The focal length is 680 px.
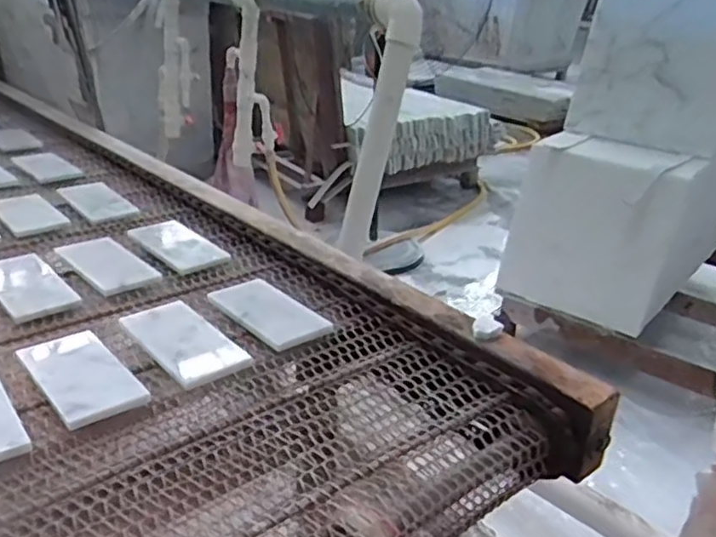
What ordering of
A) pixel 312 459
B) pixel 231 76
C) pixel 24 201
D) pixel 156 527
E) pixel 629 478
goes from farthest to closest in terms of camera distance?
1. pixel 231 76
2. pixel 629 478
3. pixel 24 201
4. pixel 312 459
5. pixel 156 527

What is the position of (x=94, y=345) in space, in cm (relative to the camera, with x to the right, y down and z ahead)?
(-26.9, 7.9, 69.0)

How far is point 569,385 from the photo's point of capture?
0.69m

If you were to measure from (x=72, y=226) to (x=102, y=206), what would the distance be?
75 mm

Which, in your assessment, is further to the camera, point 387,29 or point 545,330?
point 545,330

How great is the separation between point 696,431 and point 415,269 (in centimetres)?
119.4

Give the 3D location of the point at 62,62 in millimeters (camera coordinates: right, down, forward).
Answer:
(-617, -429, 1439)

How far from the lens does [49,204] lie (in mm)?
1018

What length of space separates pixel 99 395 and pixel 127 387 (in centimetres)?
2.6

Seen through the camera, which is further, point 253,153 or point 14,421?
point 253,153

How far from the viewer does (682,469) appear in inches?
61.08

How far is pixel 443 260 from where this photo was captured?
2.65m

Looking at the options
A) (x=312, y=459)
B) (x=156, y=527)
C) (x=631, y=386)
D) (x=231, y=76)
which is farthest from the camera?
(x=231, y=76)

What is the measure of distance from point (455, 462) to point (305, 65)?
221.2cm

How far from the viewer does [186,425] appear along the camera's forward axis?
60.7cm

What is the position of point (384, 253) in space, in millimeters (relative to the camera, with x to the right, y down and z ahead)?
(97, -56, 2509)

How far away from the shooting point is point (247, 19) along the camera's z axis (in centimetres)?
208.5

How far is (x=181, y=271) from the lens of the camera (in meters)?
0.86

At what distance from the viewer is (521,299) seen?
7.016 ft

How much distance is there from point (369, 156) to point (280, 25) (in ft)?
3.49

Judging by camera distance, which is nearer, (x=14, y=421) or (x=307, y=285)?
(x=14, y=421)

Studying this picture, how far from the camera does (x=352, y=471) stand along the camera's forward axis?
0.56 metres

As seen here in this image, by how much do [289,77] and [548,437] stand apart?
233.7cm
